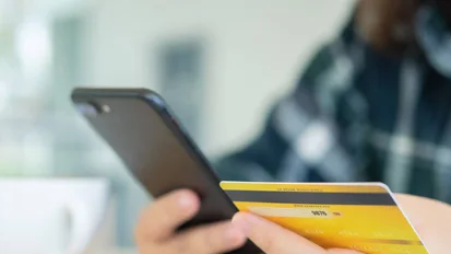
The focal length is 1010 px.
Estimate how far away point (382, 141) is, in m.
0.914
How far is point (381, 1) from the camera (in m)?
0.906
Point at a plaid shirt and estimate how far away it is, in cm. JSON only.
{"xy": [395, 126], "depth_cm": 89.9}
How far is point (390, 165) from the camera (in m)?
0.913
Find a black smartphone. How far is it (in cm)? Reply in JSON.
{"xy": [161, 154], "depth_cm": 58.3}
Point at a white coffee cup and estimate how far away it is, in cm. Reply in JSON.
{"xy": [25, 227], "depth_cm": 60.7}
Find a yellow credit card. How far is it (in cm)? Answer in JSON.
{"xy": [334, 215], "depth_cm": 47.0}
